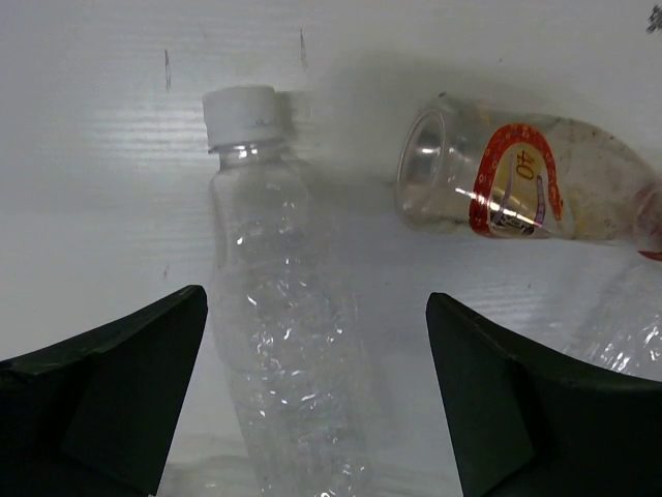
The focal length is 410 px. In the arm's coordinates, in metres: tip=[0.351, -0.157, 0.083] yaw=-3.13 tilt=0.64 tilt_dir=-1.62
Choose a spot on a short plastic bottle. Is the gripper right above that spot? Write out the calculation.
Short plastic bottle: at (494, 173)
Going straight down, the gripper lands at: (314, 252)
Gap right in the image ≈ 0.065 m
Gap up in the image ≈ 0.045 m
Image right, in the arm's axes = (cos(yaw), sin(yaw)) = (cos(-3.13), sin(-3.13)) = (-1.000, -0.012)
Image up, in the arm's axes = (-sin(yaw), cos(yaw)) = (0.012, -1.000)
Move = gap right · image right + gap up · image up = 0.065 · (-1.000, -0.012) + 0.045 · (0.012, -1.000) = (-0.064, -0.046) m
New position = tip + move = (0.351, -0.157) + (-0.064, -0.046) = (0.287, -0.203) m
Distance to move = √((-0.064)² + (-0.046)²) = 0.079 m
Lined up (within 0.02 m)? 0.079 ≥ 0.02, so no
